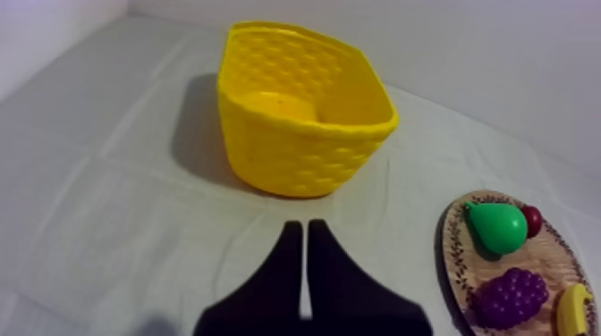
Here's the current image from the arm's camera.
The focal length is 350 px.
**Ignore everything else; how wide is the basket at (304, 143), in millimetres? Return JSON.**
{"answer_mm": 177}

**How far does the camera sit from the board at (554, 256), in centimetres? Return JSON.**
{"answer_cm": 44.3}

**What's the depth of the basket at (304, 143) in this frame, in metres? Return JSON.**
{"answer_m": 0.323}

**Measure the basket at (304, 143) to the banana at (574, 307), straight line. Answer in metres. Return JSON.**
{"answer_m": 0.417}

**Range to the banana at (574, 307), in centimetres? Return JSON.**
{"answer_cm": 32.5}

